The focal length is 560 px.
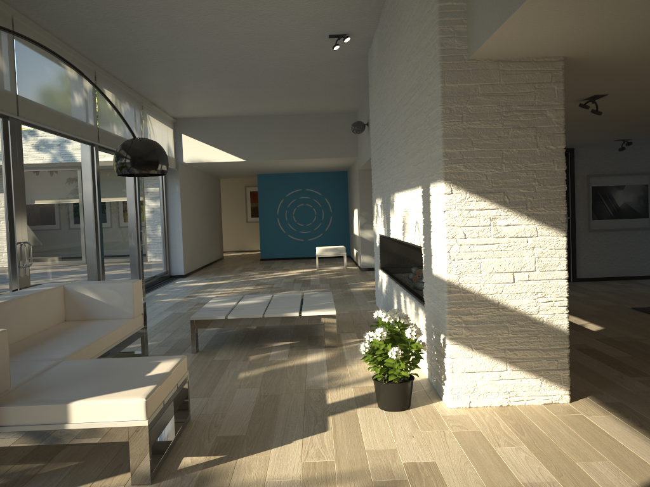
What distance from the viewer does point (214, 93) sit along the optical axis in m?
8.69

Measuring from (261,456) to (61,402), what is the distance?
3.02ft

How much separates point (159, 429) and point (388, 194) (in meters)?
3.14

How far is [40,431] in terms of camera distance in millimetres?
2377

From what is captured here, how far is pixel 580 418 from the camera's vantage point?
2.96 meters

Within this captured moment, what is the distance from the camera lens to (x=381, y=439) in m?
2.79

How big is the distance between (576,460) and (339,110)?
874 cm

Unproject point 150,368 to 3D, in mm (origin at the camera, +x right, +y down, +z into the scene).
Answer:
(-892, 675, 2880)

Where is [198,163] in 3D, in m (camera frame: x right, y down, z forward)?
(-2.48, -1.42, 11.00)

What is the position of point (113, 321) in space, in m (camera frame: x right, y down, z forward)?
(-1.61, 0.65, 4.28)

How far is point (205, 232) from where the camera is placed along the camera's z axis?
1310 centimetres

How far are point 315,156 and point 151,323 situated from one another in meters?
5.55

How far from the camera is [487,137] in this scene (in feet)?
10.3

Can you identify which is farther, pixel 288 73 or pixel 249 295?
pixel 288 73

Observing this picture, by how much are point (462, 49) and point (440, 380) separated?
1.92 meters

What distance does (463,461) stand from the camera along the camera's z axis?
8.25 ft

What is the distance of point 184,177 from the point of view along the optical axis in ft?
36.6

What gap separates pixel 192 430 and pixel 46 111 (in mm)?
3993

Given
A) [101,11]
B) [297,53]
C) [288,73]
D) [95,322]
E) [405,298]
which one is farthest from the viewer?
[288,73]

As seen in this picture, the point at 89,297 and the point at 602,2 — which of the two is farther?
the point at 89,297

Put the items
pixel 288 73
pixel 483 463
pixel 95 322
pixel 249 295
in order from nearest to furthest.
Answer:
pixel 483 463
pixel 95 322
pixel 249 295
pixel 288 73

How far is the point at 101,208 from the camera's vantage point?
22.8 ft

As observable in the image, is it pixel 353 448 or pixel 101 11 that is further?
pixel 101 11
